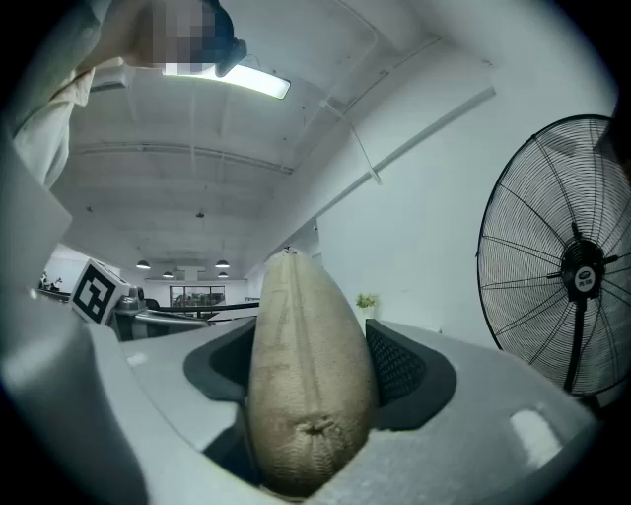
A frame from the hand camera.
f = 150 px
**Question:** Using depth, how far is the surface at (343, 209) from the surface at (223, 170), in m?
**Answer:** 2.5

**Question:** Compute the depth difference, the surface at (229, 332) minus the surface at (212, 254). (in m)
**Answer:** -5.7

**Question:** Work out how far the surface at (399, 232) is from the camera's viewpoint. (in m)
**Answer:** 1.1

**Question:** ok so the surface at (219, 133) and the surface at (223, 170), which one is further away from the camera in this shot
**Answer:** surface at (223, 170)

